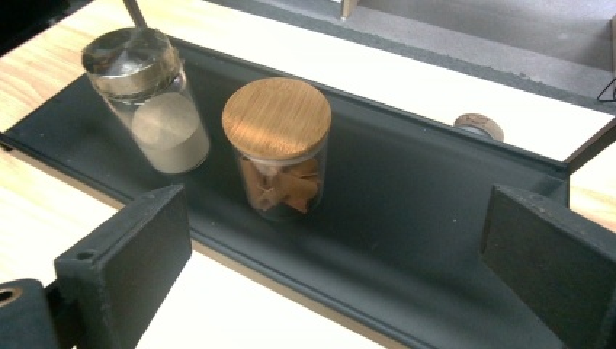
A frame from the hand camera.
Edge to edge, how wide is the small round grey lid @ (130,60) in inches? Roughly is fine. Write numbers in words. Two inches
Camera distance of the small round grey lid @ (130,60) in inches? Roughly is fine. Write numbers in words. Eight inches
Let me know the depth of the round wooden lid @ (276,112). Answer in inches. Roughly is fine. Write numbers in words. Eight inches
